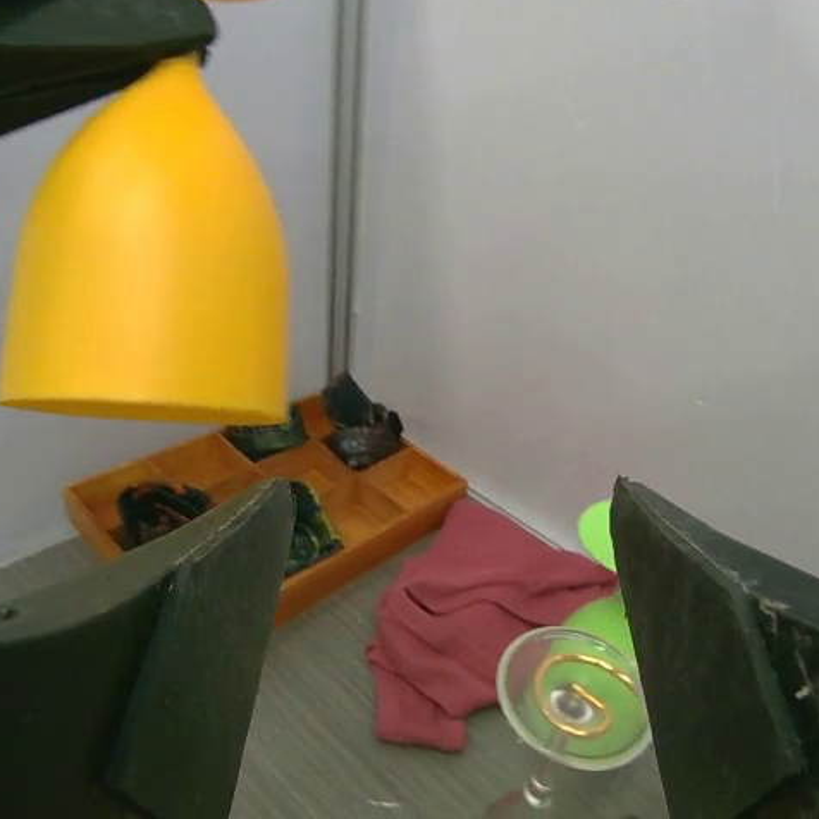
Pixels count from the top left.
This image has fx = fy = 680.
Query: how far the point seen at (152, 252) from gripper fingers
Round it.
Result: About 4 inches.
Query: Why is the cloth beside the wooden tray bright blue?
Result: The cloth is not blue; it is a dark pinkish red.
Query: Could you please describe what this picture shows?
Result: The picture shows a grey surface in front of pale walls, with a compartmented wooden tray, a folded cloth, a clear stemmed glass and a bright green object, while a yellow bell-shaped item hangs at the upper left and dark gripper fingers frame the view.
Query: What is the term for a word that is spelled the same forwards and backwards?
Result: A palindrome.
